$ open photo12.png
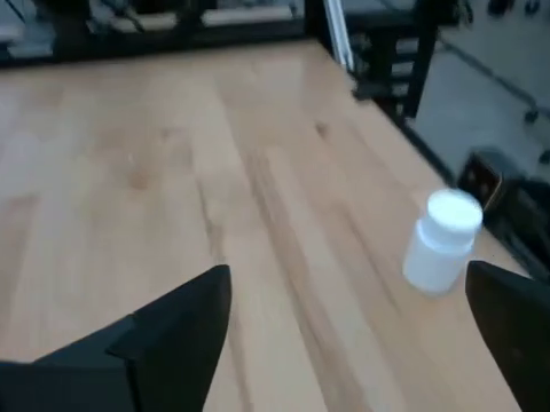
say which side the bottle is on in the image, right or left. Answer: Right.
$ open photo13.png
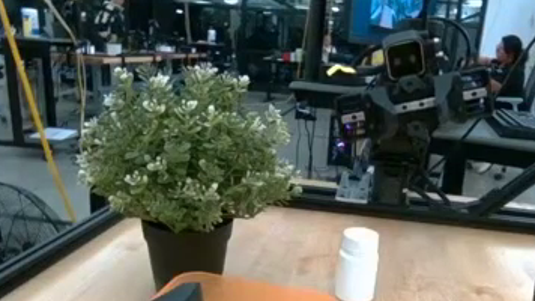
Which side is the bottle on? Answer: Right.
